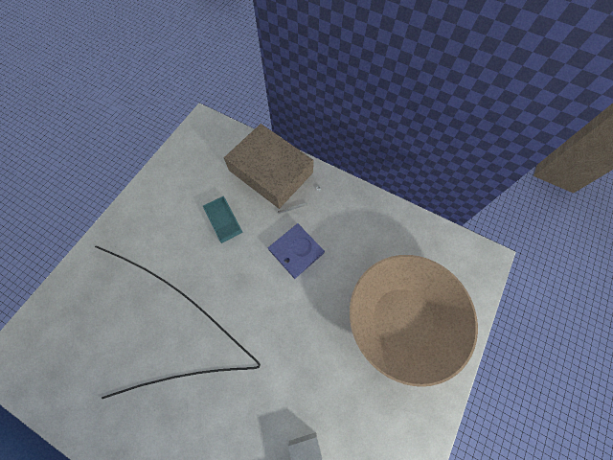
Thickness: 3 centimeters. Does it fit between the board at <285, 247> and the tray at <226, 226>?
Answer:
yes
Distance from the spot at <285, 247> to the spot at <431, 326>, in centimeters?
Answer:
31
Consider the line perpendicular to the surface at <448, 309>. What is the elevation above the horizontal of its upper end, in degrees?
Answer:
44
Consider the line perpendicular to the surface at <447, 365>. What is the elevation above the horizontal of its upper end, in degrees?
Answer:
40
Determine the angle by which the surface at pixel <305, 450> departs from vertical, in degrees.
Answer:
90
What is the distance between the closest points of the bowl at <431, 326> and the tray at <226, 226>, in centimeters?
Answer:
26
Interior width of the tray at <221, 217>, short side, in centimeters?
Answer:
4
